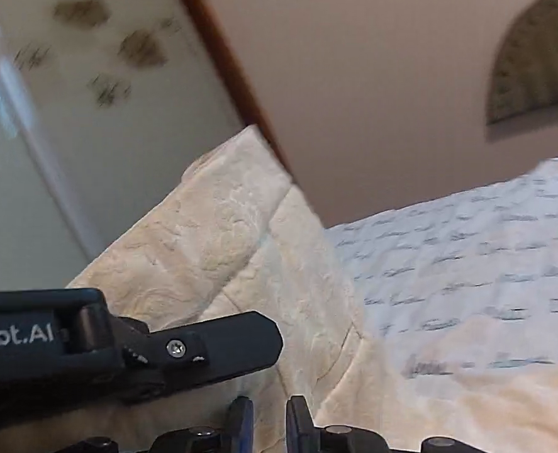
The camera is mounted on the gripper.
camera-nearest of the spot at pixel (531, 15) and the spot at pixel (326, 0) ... the spot at pixel (531, 15)
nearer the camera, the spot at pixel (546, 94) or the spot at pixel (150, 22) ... the spot at pixel (546, 94)
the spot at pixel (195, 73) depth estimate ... 1.52 m
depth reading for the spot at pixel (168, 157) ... 1.30 m
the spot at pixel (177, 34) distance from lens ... 1.50 m
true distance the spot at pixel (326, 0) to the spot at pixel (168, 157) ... 0.73 m
